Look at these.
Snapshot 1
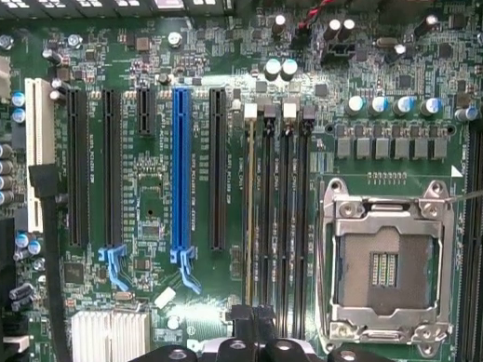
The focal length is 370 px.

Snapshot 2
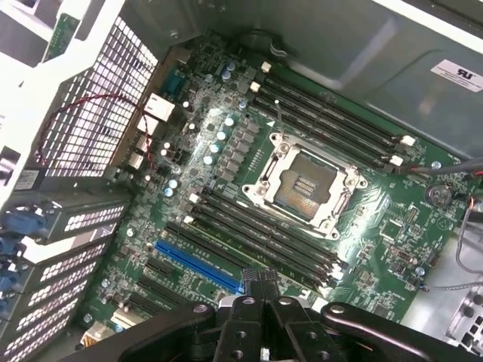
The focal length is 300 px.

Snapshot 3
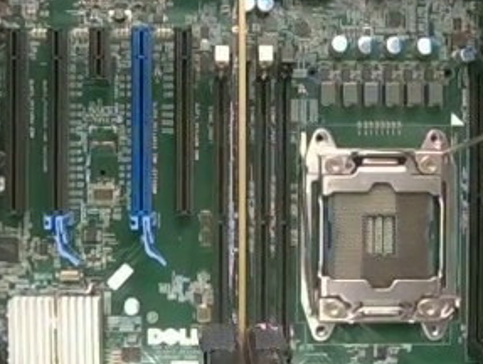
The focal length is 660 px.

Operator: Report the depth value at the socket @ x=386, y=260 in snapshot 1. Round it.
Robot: 21 centimeters
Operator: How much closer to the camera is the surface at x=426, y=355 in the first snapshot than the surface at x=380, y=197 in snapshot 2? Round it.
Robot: 7 centimeters
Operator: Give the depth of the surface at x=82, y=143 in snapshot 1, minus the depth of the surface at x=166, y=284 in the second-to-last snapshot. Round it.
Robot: -9 centimeters
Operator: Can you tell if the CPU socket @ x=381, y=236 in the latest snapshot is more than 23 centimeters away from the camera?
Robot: Yes
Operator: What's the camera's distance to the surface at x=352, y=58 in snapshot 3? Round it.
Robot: 33 centimeters
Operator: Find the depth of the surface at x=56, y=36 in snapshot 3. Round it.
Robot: 31 centimeters
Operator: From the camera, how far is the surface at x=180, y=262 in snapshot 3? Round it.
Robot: 33 centimeters
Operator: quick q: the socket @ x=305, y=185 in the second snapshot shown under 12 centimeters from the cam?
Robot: No
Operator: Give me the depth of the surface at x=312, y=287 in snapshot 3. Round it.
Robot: 33 centimeters
